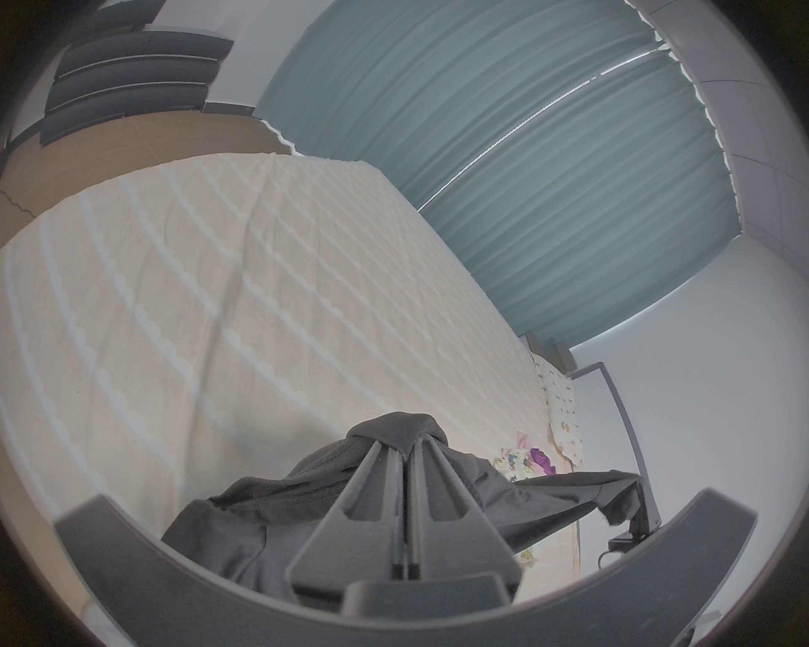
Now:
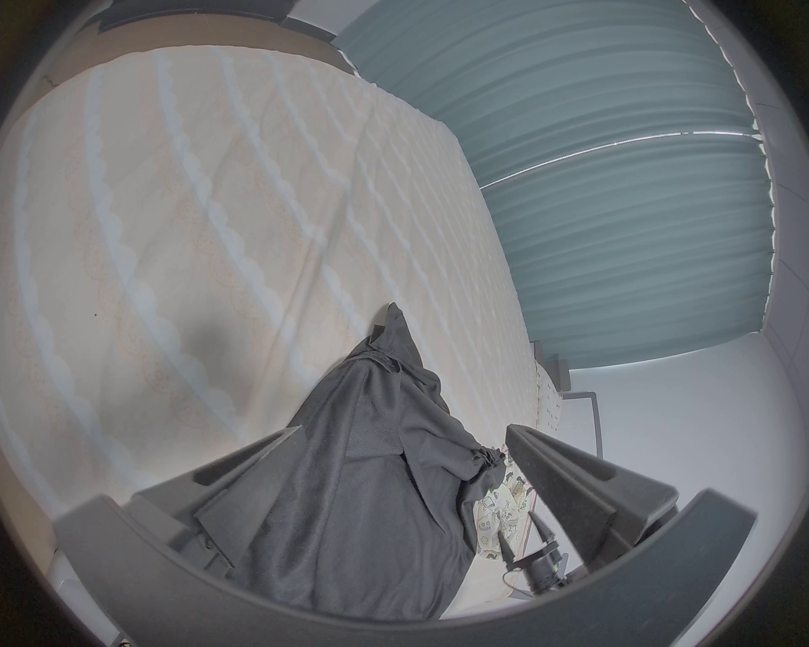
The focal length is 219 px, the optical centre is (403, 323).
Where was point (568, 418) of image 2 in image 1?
[584, 397]
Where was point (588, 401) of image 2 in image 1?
[598, 372]
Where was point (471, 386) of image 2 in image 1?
[429, 401]
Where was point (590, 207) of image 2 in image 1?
[528, 187]
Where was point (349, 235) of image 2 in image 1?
[246, 298]
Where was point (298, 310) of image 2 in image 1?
[204, 369]
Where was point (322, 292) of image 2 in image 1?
[224, 350]
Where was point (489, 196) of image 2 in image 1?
[431, 212]
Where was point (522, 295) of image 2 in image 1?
[496, 293]
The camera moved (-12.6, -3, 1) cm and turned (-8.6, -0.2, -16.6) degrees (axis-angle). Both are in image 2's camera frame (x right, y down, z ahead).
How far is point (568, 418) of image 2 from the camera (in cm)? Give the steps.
Same point in image 1: (584, 397)
Lens distortion: too large to triangulate
Estimated depth ≈ 131.3 cm
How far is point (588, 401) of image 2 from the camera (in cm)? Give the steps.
Same point in image 1: (598, 372)
Lens distortion: too large to triangulate
Estimated depth ≈ 132.6 cm
